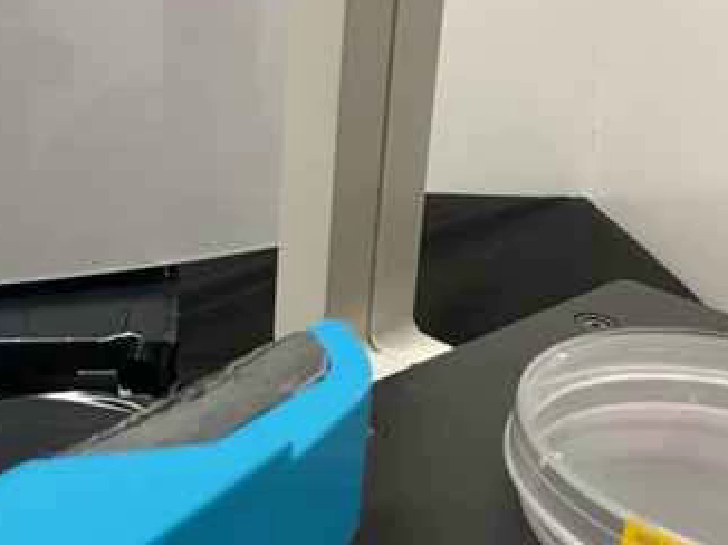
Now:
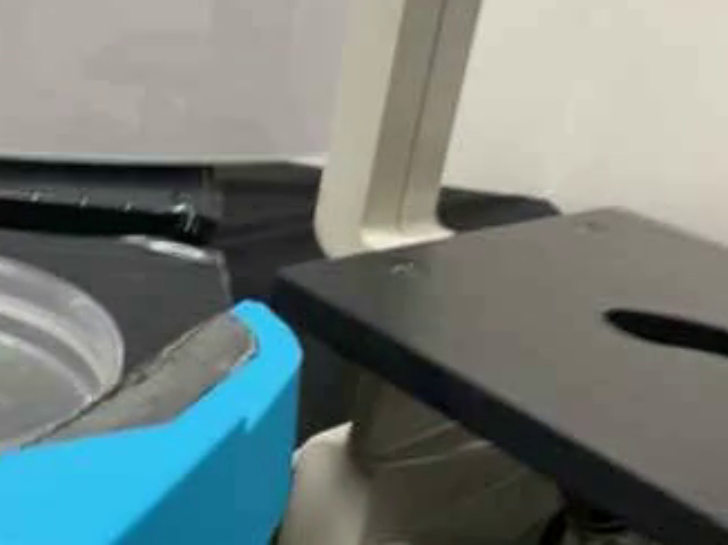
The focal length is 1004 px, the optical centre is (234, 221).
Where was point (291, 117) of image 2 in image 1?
[252, 202]
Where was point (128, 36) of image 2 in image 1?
[54, 142]
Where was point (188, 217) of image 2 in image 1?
[138, 344]
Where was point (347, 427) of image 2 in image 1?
out of view
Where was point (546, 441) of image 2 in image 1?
out of view
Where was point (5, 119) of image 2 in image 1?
out of view
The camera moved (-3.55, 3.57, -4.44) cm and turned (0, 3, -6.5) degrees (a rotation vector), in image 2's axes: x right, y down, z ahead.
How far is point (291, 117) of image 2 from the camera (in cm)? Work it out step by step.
Match in image 1: (252, 202)
Lens distortion: small
Without the rotation = (252, 202) rotated by (0, -3, 6.5) degrees = (202, 201)
Shift in x = 202 - 291 = -89 px
Pixels from centre = 202 - 234 = -32 px
Depth = (focal length * move right - pixels from centre * move ahead) / shift = (1004 * (-3.55) - (-32) * (-4.44)) / (-89) = (-3564.2 - 142.08) / (-89) = -3706.28 / (-89) = 41.6 cm
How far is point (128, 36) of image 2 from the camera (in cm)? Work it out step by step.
Match in image 1: (54, 142)
Lens distortion: small
Without the rotation = (54, 142) rotated by (0, -3, 6.5) degrees = (10, 118)
Shift in x = 10 - 128 = -118 px
Pixels from centre = 10 - 234 = -224 px
Depth = (focal length * move right - pixels from centre * move ahead) / shift = (1004 * (-3.55) - (-224) * (-4.44)) / (-118) = (-3564.2 - 994.56) / (-118) = -4558.76 / (-118) = 38.6 cm
